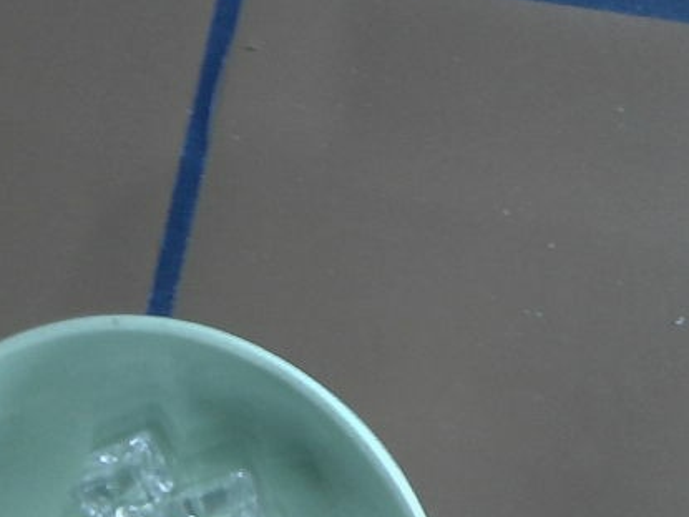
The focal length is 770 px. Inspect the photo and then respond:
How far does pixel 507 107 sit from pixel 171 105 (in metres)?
0.122

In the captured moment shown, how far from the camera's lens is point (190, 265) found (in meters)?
0.282

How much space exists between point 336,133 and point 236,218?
0.047m

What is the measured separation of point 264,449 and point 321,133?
0.121 metres

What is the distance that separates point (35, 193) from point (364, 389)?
14.3 cm

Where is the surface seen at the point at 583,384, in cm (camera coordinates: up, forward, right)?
(-4.3, 25.8, 8.1)

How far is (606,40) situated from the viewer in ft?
0.845

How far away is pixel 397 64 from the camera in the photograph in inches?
10.62

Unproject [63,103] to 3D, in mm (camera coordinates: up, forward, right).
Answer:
(58, 292, -105)

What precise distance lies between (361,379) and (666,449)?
10.5 centimetres

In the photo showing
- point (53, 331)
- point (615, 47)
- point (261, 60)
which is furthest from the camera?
point (261, 60)

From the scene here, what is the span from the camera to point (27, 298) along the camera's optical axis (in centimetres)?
29.3

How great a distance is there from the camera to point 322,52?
275 millimetres

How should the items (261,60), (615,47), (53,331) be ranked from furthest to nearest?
(261,60) → (615,47) → (53,331)

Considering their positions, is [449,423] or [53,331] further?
[449,423]

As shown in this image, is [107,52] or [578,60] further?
[107,52]

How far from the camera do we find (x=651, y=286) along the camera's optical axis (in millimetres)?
254

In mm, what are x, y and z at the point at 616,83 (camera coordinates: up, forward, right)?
(60, 257, 93)

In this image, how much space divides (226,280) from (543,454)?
0.126 metres

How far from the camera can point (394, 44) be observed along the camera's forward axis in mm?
270

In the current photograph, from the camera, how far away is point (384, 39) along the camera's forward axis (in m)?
0.271

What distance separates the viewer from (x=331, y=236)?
0.273m

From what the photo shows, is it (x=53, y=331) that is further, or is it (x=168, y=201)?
(x=168, y=201)
